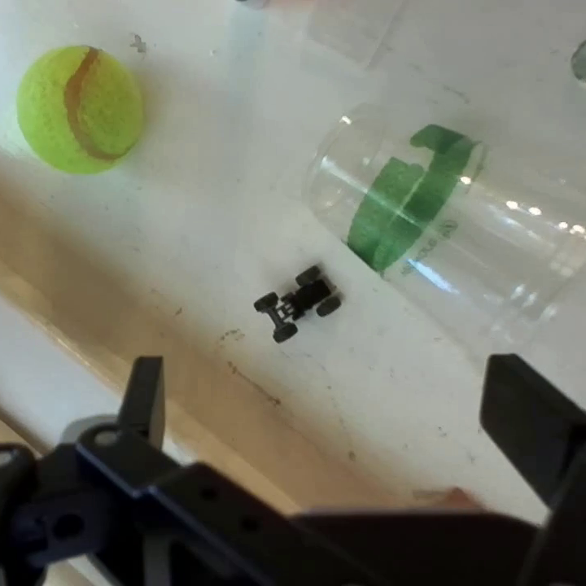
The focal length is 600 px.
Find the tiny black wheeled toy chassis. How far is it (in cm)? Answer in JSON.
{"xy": [299, 303], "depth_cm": 30.3}
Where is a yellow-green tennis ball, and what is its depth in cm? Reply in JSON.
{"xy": [80, 109], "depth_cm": 27.9}
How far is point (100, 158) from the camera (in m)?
0.297
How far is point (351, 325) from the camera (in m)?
0.309
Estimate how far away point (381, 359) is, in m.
0.307
